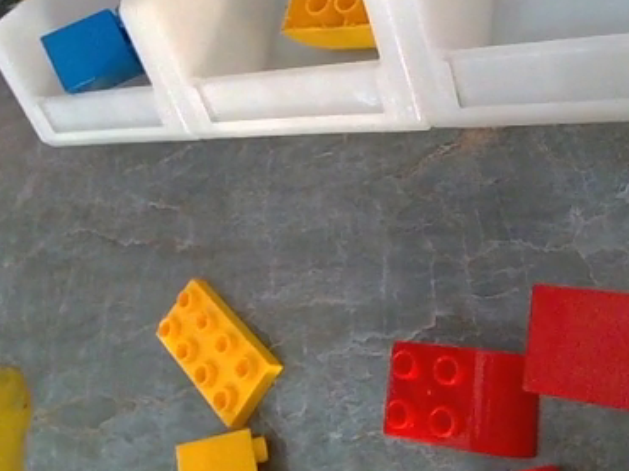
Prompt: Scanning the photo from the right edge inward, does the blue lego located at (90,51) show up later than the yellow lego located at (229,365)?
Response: yes

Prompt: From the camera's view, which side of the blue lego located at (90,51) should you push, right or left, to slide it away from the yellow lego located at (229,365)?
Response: right

